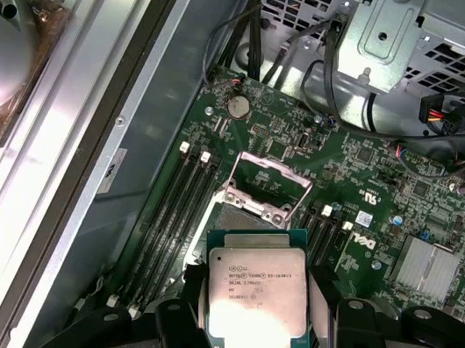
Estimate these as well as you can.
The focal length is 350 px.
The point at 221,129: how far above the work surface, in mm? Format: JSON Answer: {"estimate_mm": 16}
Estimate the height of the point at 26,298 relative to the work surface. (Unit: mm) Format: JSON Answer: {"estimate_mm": 168}
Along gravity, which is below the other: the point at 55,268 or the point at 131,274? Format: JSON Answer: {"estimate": "point at 131,274"}
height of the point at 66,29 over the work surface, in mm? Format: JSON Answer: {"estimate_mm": 0}
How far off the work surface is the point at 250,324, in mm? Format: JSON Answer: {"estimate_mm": 180}
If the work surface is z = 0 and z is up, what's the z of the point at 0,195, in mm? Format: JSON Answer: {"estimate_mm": 0}
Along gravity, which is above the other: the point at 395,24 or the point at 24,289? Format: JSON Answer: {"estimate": "point at 24,289"}
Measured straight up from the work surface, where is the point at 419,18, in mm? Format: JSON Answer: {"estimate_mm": 87}
